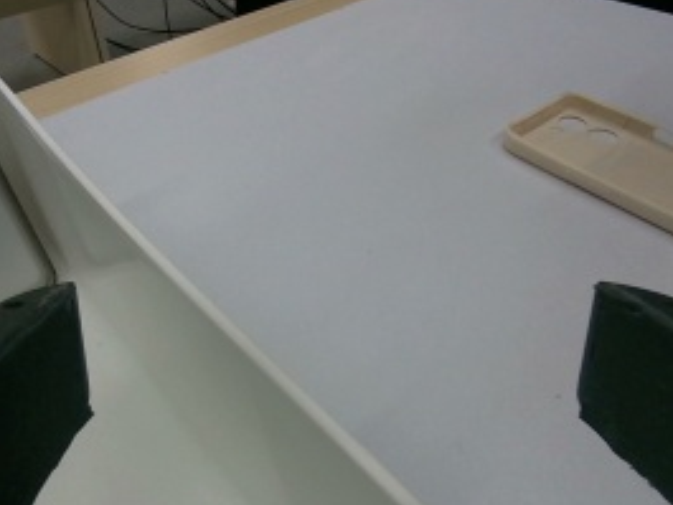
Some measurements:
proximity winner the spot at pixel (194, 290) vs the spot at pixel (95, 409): the spot at pixel (194, 290)
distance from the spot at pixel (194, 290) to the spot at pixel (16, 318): 5.5 cm
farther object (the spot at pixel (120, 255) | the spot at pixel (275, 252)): the spot at pixel (275, 252)
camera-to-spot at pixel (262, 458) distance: 14.9 cm
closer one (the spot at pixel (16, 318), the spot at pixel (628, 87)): the spot at pixel (16, 318)
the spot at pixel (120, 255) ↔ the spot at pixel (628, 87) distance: 40.3 cm
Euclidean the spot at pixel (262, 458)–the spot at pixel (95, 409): 9.5 cm
